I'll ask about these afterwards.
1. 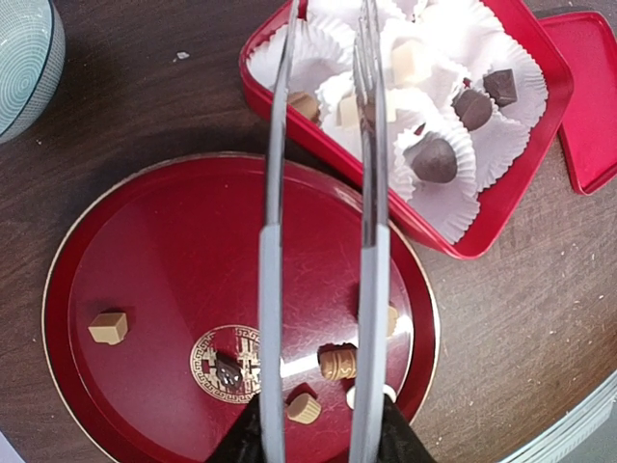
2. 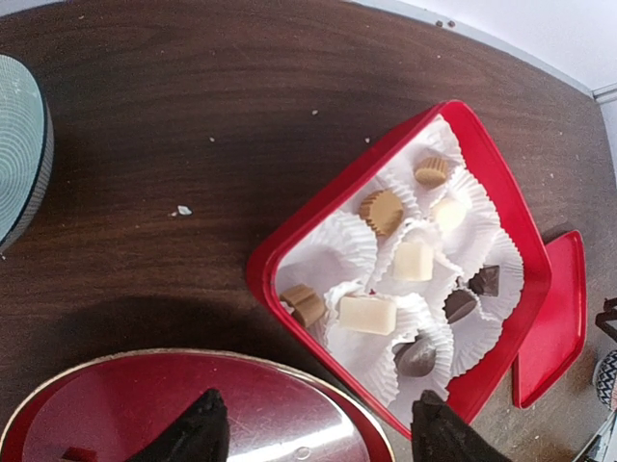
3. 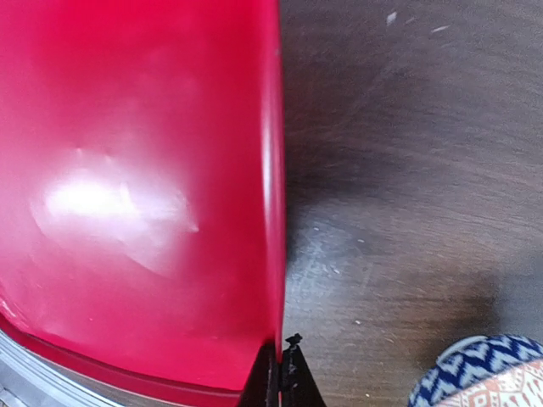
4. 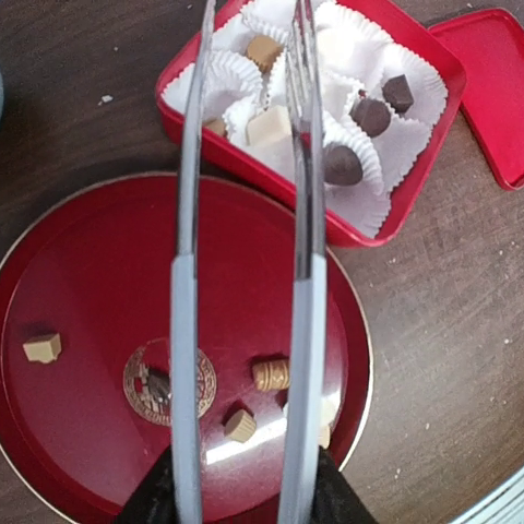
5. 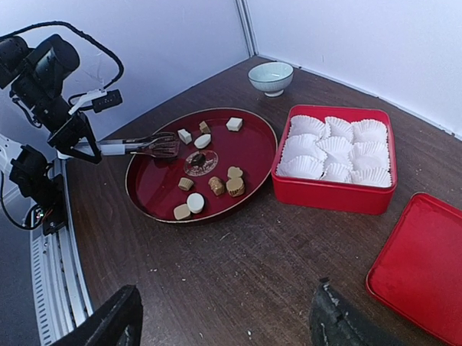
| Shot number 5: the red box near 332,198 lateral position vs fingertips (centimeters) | 15.3 to the right |
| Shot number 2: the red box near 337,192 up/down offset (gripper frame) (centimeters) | 4.1 up |
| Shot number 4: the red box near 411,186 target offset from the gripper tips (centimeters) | 11.8 to the right, 4.5 up, 17.9 forward |
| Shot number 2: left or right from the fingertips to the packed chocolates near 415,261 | right |
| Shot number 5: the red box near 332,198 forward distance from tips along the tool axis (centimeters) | 22.6 |
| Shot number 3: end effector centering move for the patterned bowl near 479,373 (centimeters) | 9.9 to the right, 3.0 down |
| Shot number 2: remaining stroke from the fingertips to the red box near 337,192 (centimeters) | 9.9 |
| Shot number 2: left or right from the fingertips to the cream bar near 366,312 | right |
